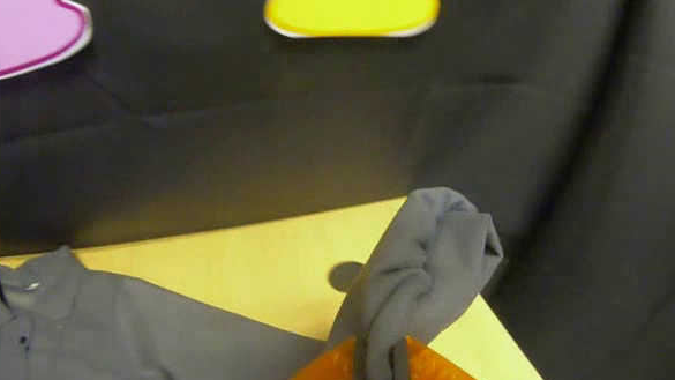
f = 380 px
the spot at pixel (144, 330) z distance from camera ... 38 cm
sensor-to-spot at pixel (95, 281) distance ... 44 cm
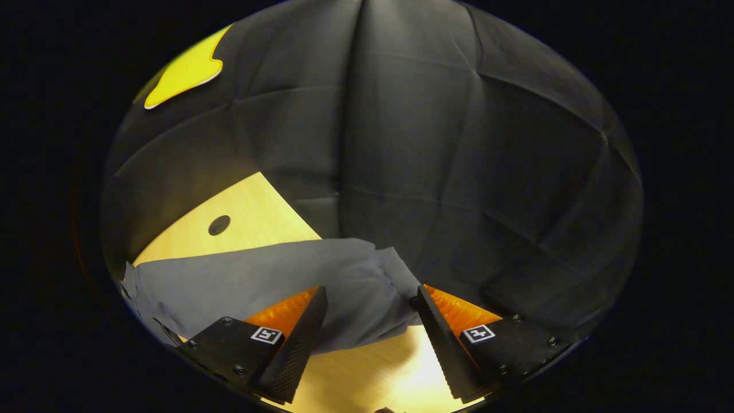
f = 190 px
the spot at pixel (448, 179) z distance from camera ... 42 cm
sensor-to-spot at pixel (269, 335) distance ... 6 cm
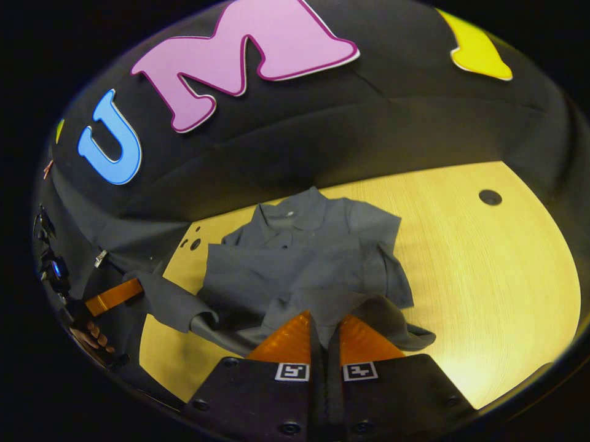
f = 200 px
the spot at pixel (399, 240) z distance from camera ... 31 cm
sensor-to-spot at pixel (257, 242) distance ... 47 cm
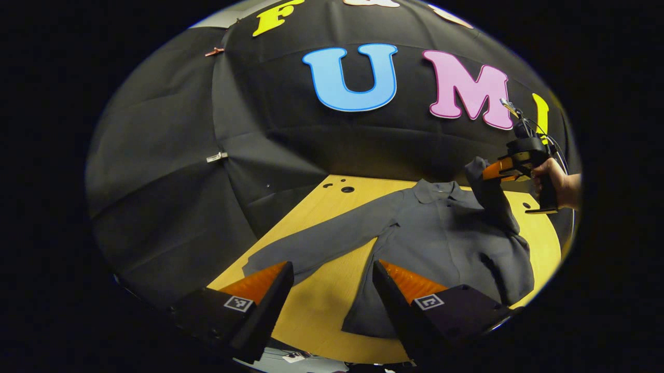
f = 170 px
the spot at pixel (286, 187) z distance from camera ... 82 cm
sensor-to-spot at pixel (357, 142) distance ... 62 cm
